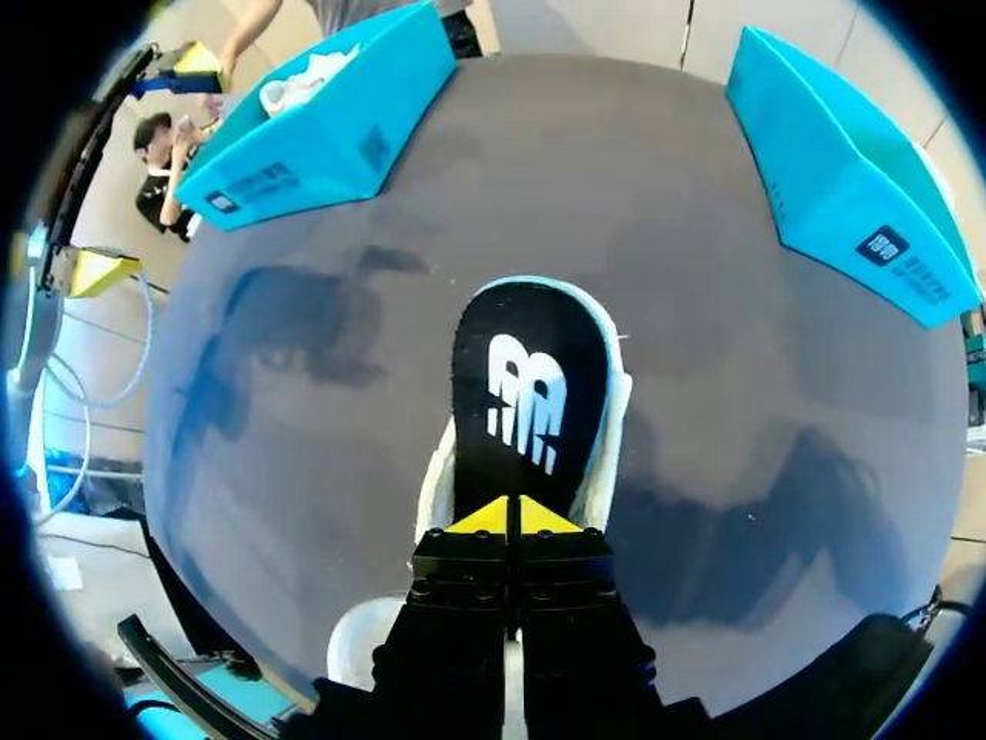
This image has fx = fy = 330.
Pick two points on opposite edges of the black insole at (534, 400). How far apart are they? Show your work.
Real size ≈ 5.6 cm
Edges: (453, 400), (604, 400)
Size in the image = 604 - 453 = 151 px
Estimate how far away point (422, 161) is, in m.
0.280
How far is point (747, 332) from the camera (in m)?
0.206
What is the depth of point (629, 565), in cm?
19.3
